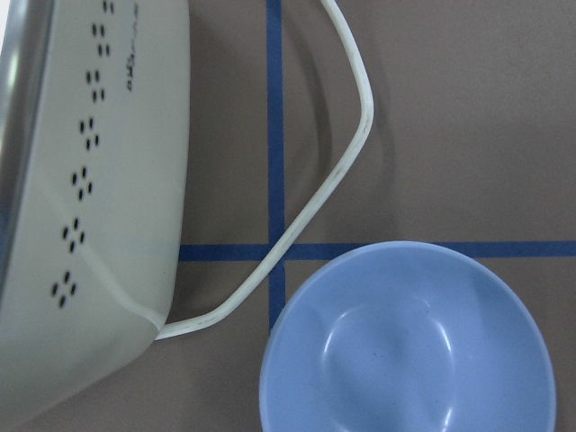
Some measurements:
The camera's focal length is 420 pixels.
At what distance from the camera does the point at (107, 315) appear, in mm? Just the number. 135
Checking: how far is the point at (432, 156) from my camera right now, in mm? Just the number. 259
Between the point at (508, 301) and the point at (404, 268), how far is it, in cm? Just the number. 5
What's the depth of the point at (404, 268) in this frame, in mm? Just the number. 212
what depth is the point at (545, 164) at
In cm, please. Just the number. 26
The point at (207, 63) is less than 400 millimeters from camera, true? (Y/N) Y.
